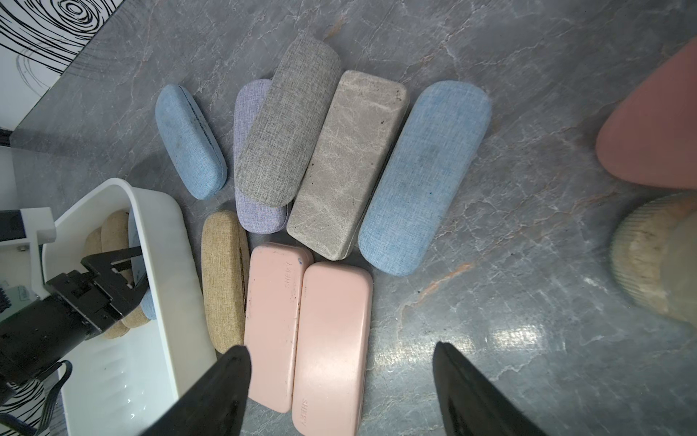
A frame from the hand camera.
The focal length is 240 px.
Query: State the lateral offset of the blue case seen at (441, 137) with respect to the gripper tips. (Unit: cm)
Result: Right: 8 cm.
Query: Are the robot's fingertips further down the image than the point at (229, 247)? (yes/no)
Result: Yes.
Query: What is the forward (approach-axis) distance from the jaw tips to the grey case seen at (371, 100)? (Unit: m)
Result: 0.17 m.
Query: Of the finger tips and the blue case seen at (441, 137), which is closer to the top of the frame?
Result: The blue case seen at (441, 137).
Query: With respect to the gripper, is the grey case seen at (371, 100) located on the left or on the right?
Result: Right.
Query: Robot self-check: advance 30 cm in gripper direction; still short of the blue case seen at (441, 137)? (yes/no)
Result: No.
